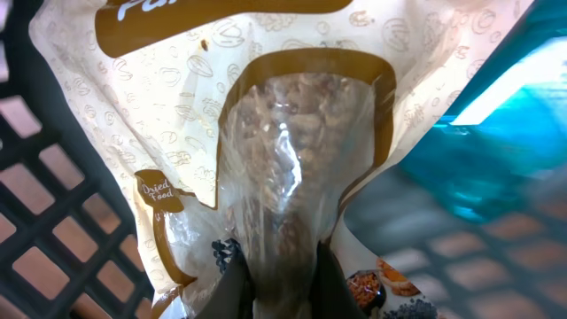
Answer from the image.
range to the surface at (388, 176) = 20.0 cm
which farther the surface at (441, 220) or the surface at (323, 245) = the surface at (441, 220)
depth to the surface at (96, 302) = 15.5 cm
